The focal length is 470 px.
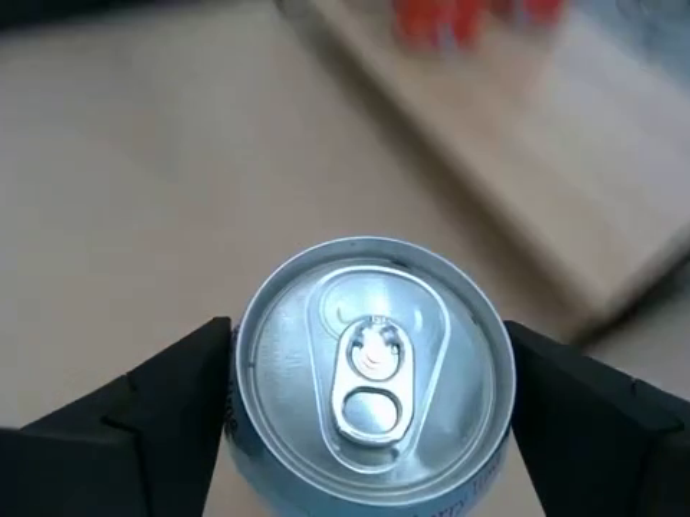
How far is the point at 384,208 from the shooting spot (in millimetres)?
326

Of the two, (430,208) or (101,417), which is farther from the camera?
(430,208)

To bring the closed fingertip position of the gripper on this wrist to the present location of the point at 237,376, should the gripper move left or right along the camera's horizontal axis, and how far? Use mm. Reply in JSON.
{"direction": "left", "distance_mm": 25}

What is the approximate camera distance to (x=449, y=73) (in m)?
0.34

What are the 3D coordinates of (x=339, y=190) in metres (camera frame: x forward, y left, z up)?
(0.333, 0.004, 0.048)

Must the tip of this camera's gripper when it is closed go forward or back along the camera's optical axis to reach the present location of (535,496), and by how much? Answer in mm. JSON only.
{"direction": "forward", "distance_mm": 115}

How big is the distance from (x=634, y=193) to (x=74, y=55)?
453mm

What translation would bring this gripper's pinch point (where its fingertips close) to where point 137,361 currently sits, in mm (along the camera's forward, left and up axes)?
(136, 117, -36)

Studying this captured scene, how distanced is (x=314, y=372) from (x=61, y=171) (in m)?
0.32

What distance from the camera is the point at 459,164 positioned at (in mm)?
296

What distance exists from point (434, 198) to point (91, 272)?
0.23 meters

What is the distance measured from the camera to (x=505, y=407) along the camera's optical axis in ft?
0.28

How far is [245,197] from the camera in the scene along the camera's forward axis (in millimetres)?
320

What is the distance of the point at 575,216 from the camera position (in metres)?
0.28

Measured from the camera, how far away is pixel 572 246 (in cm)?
26.4

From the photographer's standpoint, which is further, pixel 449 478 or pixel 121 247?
pixel 121 247

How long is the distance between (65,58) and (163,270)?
257 millimetres

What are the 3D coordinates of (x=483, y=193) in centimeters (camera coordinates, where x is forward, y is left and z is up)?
(28.6, -8.3, 3.9)

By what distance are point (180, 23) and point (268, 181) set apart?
23.2 cm

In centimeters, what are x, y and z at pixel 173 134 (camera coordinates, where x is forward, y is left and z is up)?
(35.3, 13.2, 9.5)

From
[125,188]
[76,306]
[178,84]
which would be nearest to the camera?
[76,306]

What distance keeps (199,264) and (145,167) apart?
3.89 inches

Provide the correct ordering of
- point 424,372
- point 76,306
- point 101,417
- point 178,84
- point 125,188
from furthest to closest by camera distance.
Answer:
point 178,84 > point 125,188 > point 76,306 > point 424,372 > point 101,417

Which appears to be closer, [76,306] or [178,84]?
[76,306]

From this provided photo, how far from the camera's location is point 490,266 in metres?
0.30

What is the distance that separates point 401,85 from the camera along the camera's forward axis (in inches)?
13.11

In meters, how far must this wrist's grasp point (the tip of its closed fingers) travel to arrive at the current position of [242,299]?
0.18
